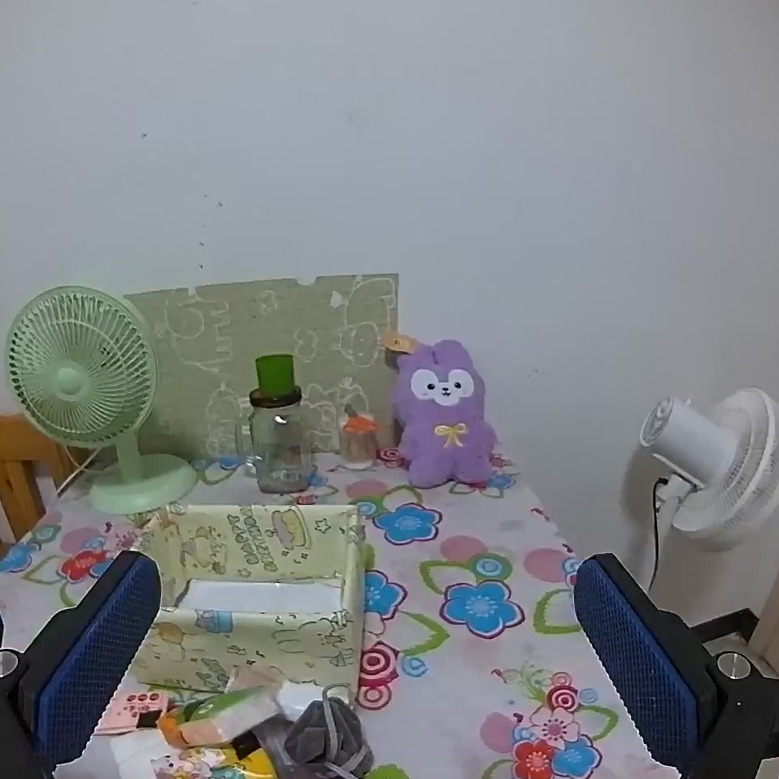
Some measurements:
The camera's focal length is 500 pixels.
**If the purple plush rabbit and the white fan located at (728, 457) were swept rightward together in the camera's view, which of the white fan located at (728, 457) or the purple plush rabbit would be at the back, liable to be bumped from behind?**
the purple plush rabbit

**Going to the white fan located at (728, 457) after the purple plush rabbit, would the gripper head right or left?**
right

